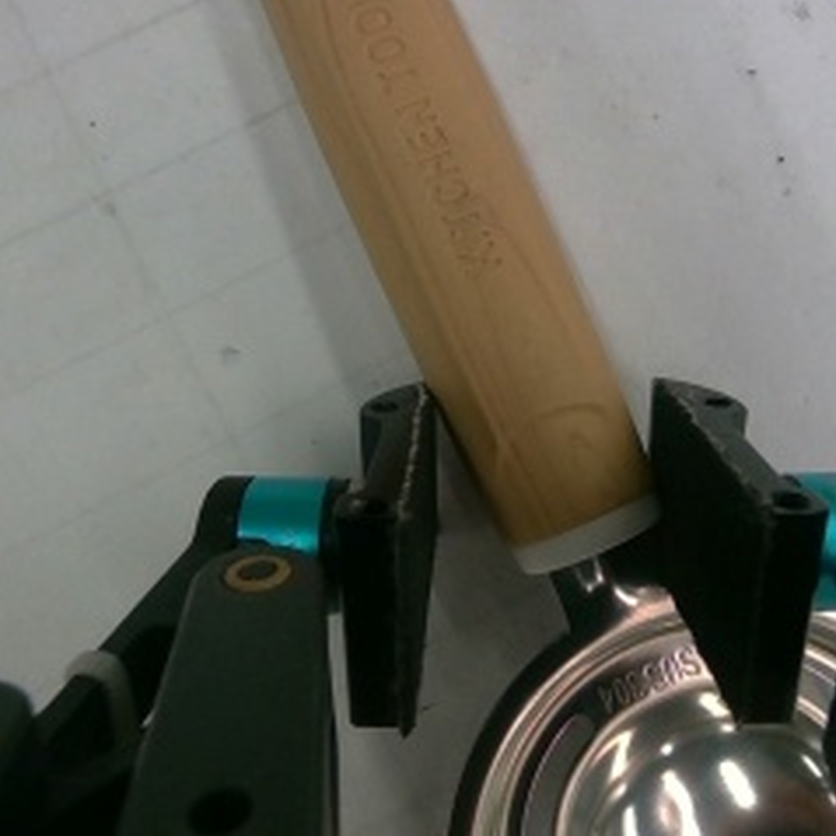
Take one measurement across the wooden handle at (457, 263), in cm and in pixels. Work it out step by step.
Physical size ≈ 2.3 cm
Endpoints: (389, 294), (552, 221)
Size in pixels = √((552 − 389)² + (294 − 221)²) = 179 px
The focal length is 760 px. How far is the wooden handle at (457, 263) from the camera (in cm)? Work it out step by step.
Distance = focal length × physical size ÷ size in pixels = 760 × 2.3 ÷ 179 = 9.8 cm
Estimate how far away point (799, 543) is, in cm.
6.6
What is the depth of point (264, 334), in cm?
10.9
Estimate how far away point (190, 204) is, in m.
0.109
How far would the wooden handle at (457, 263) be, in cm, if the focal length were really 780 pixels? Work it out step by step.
Distance = focal length × physical size ÷ size in pixels = 780 × 2.3 ÷ 179 = 10.0 cm
